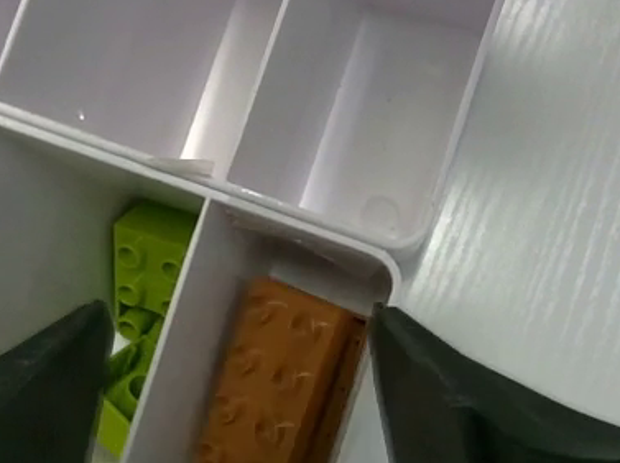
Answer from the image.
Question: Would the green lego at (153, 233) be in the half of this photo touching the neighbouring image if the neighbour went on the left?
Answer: yes

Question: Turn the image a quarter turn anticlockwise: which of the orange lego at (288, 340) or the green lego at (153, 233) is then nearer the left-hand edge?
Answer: the green lego

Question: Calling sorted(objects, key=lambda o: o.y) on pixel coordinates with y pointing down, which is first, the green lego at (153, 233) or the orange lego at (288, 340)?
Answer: the green lego

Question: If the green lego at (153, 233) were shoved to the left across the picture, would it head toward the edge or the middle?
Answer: the edge

